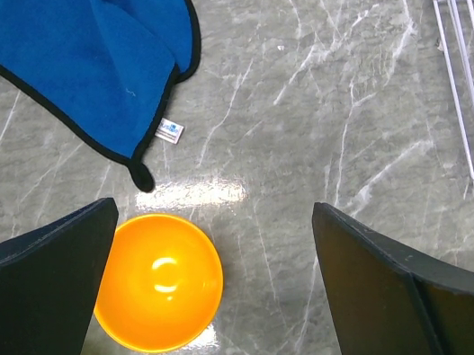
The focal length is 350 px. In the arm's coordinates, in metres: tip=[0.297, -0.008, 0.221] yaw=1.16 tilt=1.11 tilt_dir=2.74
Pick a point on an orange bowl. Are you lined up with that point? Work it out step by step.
Orange bowl: pixel (161, 285)
Where the gripper would land if lowered straight down: (227, 231)
Error right in the image: about -0.060 m
Error up in the image: about -0.051 m
Image right, in the arm's axes = (cos(yaw), sin(yaw)) = (cos(1.16), sin(1.16)) = (0.399, 0.917)
Image up, in the arm's axes = (-sin(yaw), cos(yaw)) = (-0.917, 0.399)
Move = error right * image right + error up * image up = -0.060 * (0.399, 0.917) + (-0.051) * (-0.917, 0.399) = (0.023, -0.075) m
Goal = tip + move = (0.297, -0.008) + (0.023, -0.075) = (0.320, -0.083) m
Distance to move = sqrt(0.023^2 + (-0.075)^2) = 0.078 m
Lined up (within 0.02 m)? 0.078 >= 0.02, so no
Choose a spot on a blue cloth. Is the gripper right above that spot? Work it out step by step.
Blue cloth: pixel (89, 29)
Where the gripper would land if lowered straight down: (227, 231)
Error right in the image: about -0.157 m
Error up in the image: about 0.220 m
Image right, in the arm's axes = (cos(yaw), sin(yaw)) = (cos(1.16), sin(1.16)) = (0.399, 0.917)
Image up, in the arm's axes = (-sin(yaw), cos(yaw)) = (-0.917, 0.399)
Move = error right * image right + error up * image up = -0.157 * (0.399, 0.917) + 0.220 * (-0.917, 0.399) = (-0.264, -0.056) m
Goal = tip + move = (0.297, -0.008) + (-0.264, -0.056) = (0.033, -0.064) m
Distance to move = sqrt((-0.264)^2 + (-0.056)^2) = 0.270 m
Lined up (within 0.02 m)? 0.270 >= 0.02, so no
